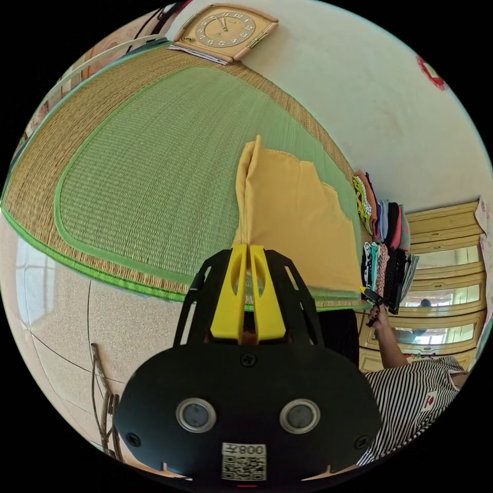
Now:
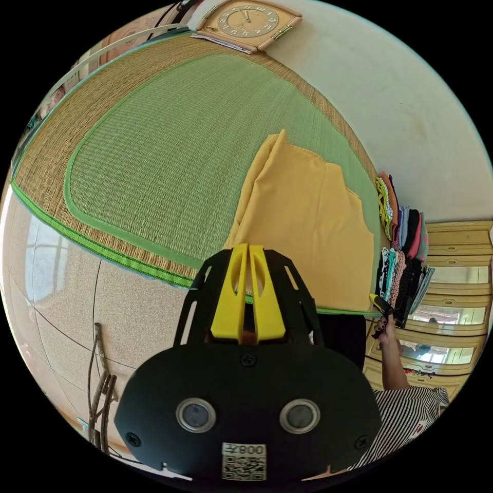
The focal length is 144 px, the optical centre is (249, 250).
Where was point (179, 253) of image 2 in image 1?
[171, 271]
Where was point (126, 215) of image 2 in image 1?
[118, 240]
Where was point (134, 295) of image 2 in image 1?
[127, 312]
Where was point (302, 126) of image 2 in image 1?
[276, 137]
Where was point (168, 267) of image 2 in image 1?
[162, 285]
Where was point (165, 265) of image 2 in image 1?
[159, 284]
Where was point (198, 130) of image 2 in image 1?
[178, 152]
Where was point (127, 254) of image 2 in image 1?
[123, 277]
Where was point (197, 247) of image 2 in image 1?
[187, 265]
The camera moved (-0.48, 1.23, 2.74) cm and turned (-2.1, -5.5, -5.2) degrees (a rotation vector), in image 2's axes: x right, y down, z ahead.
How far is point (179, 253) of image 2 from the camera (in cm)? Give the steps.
In image 1: (171, 271)
Lens distortion: too large to triangulate
Estimated depth ≈ 20.9 cm
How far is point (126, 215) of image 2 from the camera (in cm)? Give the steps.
In image 1: (118, 240)
Lens distortion: too large to triangulate
Estimated depth ≈ 16.8 cm
